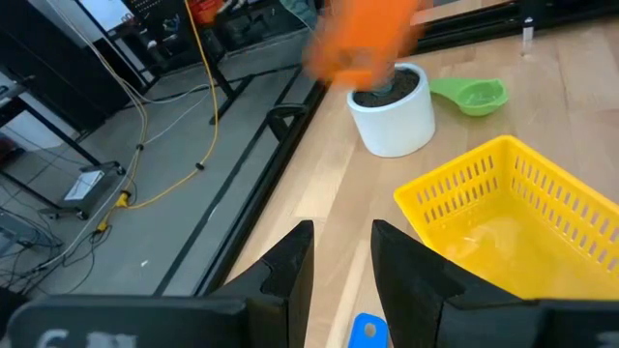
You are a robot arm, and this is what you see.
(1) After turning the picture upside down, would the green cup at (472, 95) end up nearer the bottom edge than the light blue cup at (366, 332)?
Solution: yes
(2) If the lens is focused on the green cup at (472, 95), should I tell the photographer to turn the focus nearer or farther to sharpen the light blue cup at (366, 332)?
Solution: nearer
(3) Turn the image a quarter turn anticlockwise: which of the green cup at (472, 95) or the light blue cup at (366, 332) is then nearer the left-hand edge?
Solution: the green cup
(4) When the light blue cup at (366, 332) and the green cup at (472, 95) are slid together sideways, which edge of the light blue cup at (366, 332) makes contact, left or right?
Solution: right
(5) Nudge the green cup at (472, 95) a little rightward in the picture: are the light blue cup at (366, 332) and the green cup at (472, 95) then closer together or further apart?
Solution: further apart
